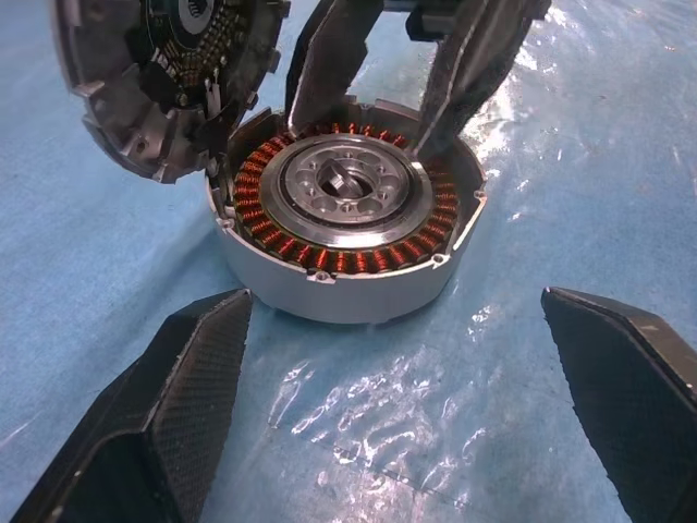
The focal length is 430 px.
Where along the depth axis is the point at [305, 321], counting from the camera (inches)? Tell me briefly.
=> Depth: 5in.
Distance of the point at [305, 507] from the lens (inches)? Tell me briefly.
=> Its depth is about 4in.
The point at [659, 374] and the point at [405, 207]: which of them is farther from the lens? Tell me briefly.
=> The point at [405, 207] is further away.
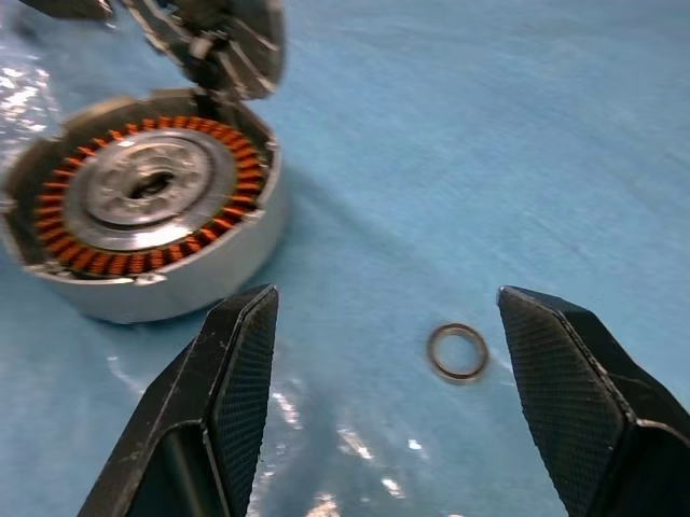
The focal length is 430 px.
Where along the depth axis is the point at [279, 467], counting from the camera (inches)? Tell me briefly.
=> Depth: 5in.
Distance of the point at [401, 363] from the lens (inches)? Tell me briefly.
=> Its depth is about 5in.
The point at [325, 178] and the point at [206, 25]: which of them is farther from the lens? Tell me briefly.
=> The point at [325, 178] is further away.
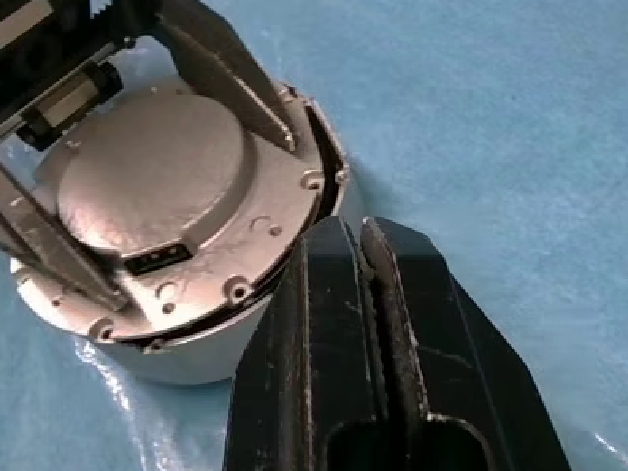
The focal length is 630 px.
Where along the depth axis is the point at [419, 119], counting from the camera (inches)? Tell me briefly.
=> Depth: 8in.
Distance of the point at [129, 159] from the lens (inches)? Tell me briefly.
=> Its depth is about 6in.
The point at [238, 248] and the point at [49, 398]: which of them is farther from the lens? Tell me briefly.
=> The point at [49, 398] is further away.
